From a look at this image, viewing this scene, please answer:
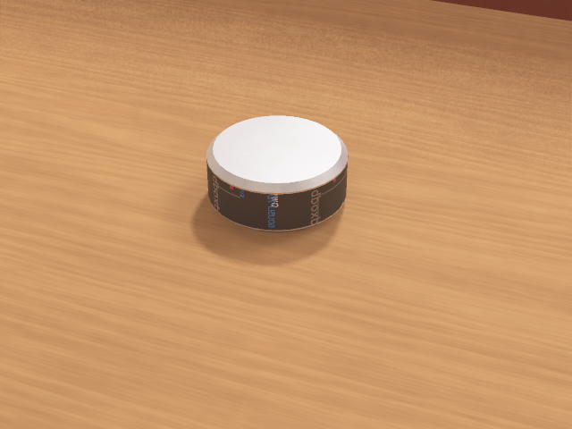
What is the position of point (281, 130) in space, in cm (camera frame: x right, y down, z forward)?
(-0.2, -5.1, 62.0)

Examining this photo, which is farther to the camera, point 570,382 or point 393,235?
point 393,235

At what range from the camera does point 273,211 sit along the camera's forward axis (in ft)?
1.900

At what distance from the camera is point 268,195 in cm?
57.3

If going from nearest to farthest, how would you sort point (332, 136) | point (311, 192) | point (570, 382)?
1. point (570, 382)
2. point (311, 192)
3. point (332, 136)

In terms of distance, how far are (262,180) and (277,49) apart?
24.2 centimetres

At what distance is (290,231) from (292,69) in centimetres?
21.1

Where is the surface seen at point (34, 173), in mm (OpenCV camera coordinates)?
(-161, -26, 645)

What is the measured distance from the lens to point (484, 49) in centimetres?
79.1

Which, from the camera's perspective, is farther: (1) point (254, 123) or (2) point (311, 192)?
(1) point (254, 123)

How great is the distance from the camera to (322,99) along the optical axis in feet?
2.378

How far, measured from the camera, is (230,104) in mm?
719

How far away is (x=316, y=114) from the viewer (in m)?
0.707

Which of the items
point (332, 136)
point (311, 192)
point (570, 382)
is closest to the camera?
point (570, 382)

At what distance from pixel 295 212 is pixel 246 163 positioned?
0.136 feet

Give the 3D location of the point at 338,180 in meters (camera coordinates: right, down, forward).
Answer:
(0.031, -0.020, 0.591)

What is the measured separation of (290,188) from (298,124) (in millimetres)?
68

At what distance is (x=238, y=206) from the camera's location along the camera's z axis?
58.5cm

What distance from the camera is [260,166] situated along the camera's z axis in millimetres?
587

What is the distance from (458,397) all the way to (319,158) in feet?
0.573

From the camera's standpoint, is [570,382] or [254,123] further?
[254,123]

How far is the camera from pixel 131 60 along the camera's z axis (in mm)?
775

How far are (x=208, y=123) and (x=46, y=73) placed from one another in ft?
0.479
